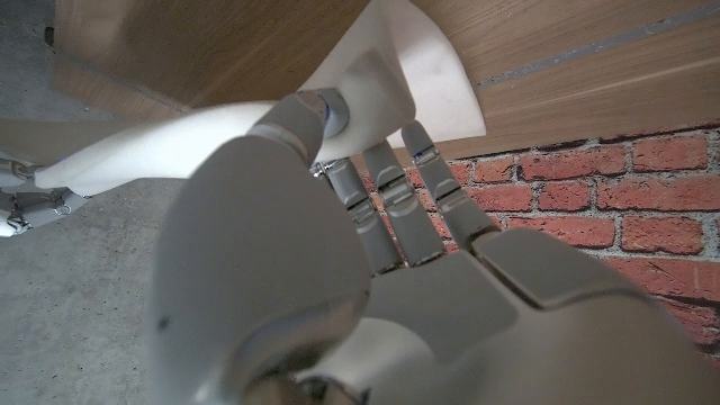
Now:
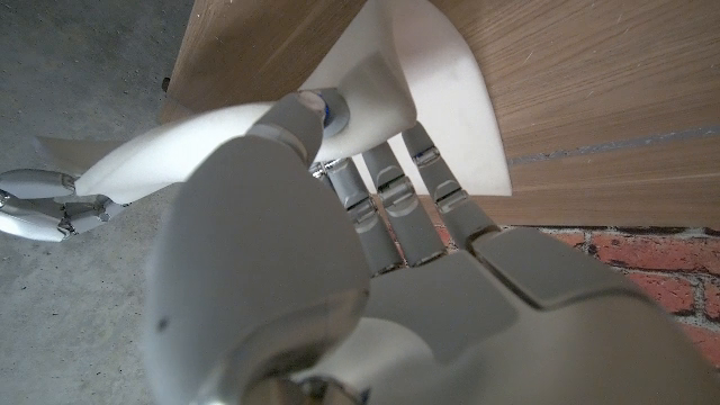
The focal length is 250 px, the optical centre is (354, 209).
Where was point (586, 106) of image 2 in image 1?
[507, 30]
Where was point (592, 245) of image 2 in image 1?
[519, 166]
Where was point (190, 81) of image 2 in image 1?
[84, 29]
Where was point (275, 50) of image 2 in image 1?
out of view
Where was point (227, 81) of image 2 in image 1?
[134, 26]
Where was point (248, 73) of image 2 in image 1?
[158, 14]
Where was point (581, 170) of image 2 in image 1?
[506, 96]
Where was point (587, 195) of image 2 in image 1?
[513, 120]
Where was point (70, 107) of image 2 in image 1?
out of view
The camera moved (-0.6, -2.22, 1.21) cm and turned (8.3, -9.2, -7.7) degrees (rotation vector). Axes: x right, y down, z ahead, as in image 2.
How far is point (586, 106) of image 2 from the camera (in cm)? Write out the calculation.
Match in image 1: (507, 30)
Lens distortion: small, but non-square pixels can throw off triangulation
Estimated depth ≈ 30.3 cm
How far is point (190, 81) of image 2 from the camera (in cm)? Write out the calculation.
Match in image 1: (84, 29)
Lens distortion: small, but non-square pixels can throw off triangulation
Estimated depth ≈ 52.2 cm
